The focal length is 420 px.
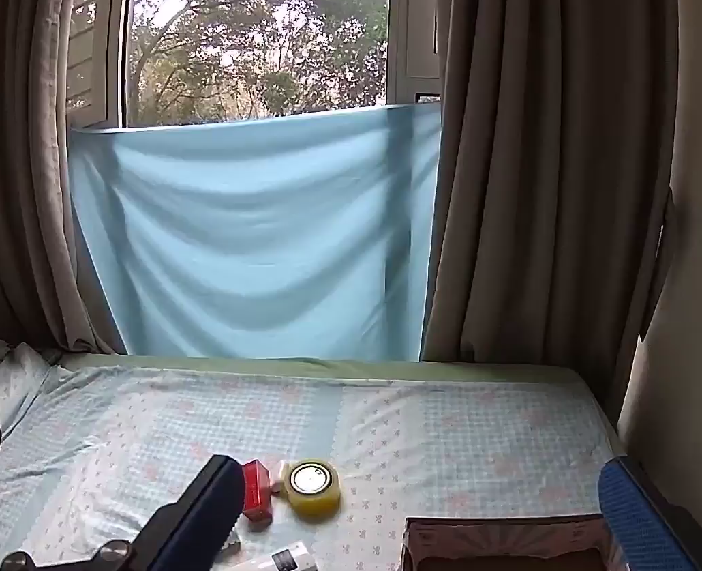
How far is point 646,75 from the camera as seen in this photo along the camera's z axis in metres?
0.658

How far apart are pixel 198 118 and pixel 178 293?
0.550 m

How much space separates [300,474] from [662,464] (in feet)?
2.664

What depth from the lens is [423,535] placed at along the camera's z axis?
19.56 inches

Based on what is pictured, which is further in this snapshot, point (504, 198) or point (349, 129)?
point (349, 129)

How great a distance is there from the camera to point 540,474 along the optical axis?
2.105ft

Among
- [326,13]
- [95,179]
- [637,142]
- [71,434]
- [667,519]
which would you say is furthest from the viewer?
[95,179]

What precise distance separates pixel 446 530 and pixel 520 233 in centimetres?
66.8

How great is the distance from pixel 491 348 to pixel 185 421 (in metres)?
0.767

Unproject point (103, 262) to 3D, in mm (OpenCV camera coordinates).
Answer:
(-866, -104, 1274)

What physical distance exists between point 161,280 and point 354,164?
2.368ft

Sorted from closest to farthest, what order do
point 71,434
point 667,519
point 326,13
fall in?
1. point 667,519
2. point 71,434
3. point 326,13

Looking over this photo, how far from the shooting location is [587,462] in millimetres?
645

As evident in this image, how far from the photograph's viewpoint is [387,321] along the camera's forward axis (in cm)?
124.9

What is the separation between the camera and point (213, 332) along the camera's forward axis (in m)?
1.325

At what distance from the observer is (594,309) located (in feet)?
2.992

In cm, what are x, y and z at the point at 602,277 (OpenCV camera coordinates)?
(59.4, -3.3, 87.4)

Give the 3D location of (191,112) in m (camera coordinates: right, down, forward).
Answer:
(-0.492, -0.527, 1.127)

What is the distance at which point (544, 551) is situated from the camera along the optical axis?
47.2 cm

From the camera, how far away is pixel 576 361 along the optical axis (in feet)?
3.258

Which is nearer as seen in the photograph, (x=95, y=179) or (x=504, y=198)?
(x=504, y=198)

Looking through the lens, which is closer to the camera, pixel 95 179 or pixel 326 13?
pixel 326 13

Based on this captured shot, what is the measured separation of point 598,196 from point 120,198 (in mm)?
1359
